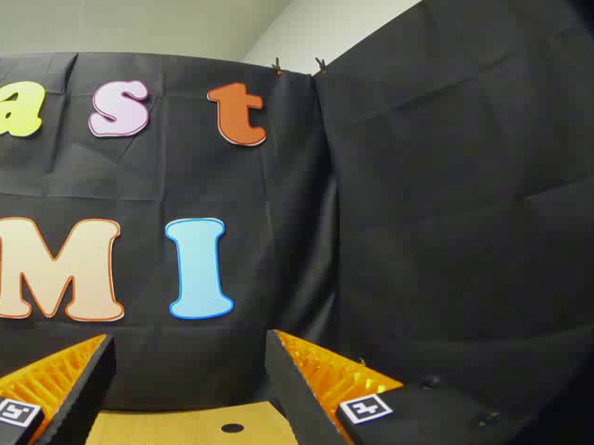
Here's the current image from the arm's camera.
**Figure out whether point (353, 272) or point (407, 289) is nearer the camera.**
The closer one is point (407, 289).

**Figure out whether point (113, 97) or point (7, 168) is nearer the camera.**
The closer one is point (7, 168).

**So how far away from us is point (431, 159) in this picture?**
About 71.4 cm.

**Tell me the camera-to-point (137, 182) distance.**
About 73.2 cm.

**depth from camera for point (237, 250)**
Estimated at 81.9 cm.

